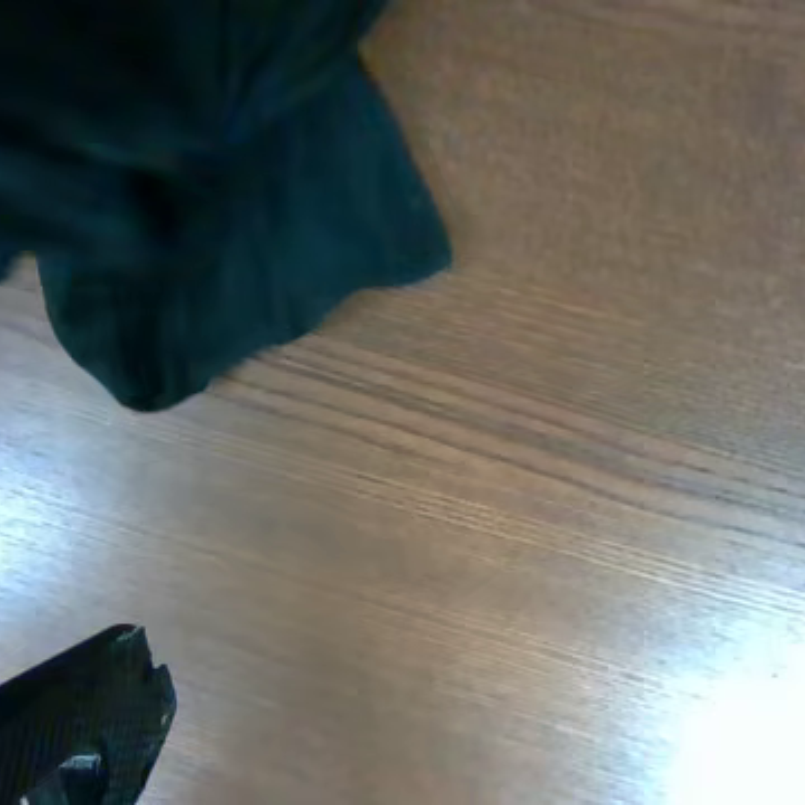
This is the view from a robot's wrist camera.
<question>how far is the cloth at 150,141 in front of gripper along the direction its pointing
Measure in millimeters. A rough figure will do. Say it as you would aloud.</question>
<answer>Two hundred twenty-nine millimetres.</answer>
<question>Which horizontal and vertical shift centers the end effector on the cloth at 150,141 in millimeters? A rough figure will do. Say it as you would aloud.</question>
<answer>One hundred thirty-seven millimetres to the left, forty-six millimetres up.</answer>
